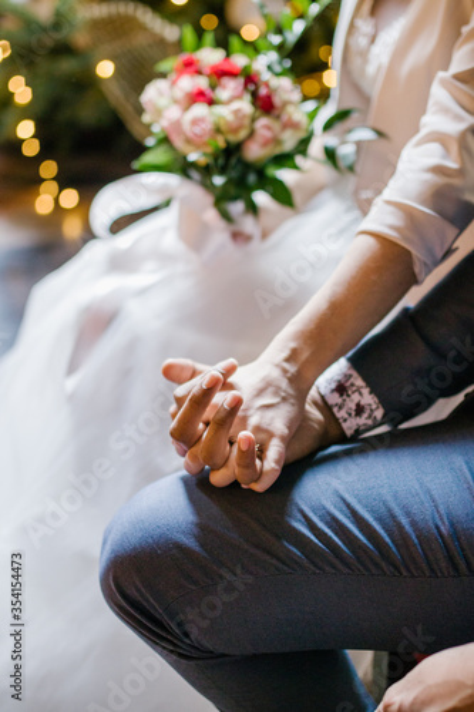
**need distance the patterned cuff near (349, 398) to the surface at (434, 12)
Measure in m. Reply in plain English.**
From the patterned cuff near (349, 398) to the surface at (434, 12) it is 0.51 m.

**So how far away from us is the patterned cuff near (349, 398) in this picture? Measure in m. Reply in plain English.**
The photo places the patterned cuff near (349, 398) at a depth of 1.17 m.

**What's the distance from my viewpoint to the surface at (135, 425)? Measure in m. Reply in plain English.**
The photo places the surface at (135, 425) at a depth of 1.47 m.

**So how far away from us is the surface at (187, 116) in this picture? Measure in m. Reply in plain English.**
Looking through the camera, the surface at (187, 116) is about 1.47 m away.

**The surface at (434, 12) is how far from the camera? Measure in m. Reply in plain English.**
Along the camera's viewing axis, the surface at (434, 12) is 1.36 m out.

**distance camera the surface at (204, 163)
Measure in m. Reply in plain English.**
Seen from the camera, the surface at (204, 163) lies at a depth of 1.53 m.

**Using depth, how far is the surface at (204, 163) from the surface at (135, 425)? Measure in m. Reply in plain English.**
Between the surface at (204, 163) and the surface at (135, 425), the distance is 0.36 m.

